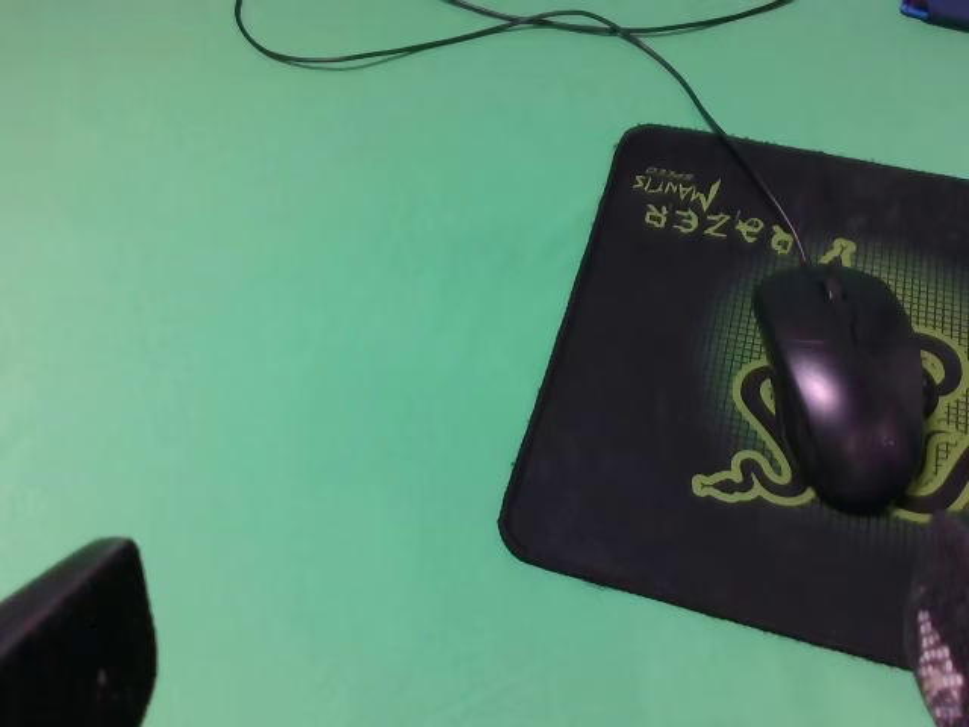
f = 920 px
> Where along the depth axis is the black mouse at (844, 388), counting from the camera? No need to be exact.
36 cm
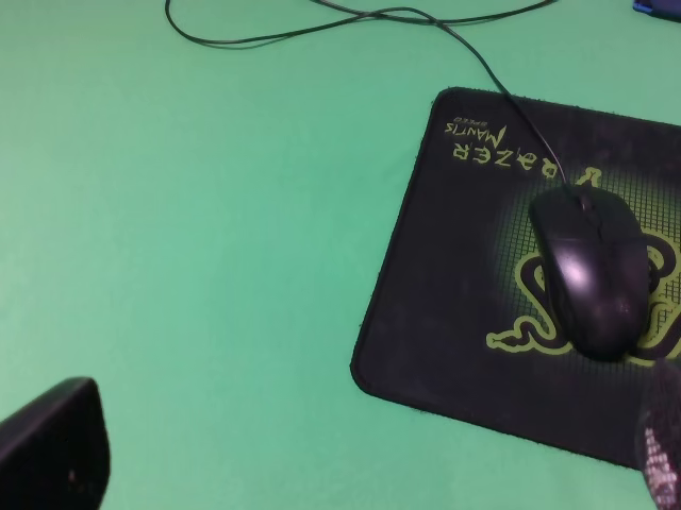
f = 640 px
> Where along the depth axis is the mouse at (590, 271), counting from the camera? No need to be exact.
36 cm
